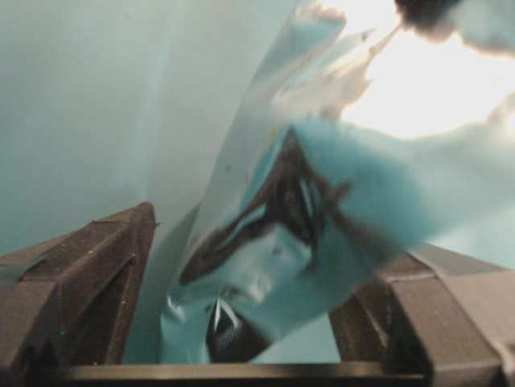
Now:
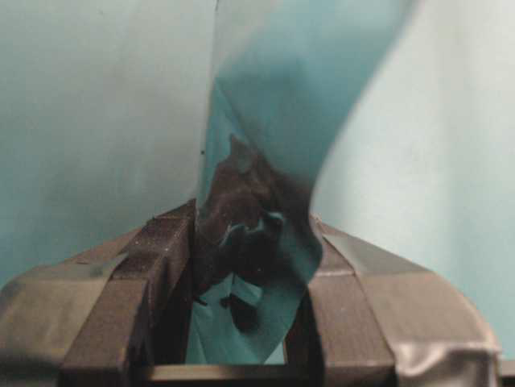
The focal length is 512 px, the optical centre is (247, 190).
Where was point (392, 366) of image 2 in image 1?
on the gripper
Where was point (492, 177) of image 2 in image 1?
out of view
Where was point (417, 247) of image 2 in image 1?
hidden
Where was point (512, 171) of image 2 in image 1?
out of view
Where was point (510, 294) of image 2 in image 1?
out of view
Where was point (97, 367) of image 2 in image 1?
on the gripper
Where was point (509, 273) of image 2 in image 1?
out of view
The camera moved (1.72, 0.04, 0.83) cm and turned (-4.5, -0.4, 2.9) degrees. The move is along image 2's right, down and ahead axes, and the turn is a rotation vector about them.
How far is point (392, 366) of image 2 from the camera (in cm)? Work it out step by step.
In image 1: it moves with the camera, so can't triangulate
Depth ≈ 6.6 cm
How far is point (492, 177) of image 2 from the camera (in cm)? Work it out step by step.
In image 1: out of view, so can't triangulate
Depth ≈ 19.6 cm
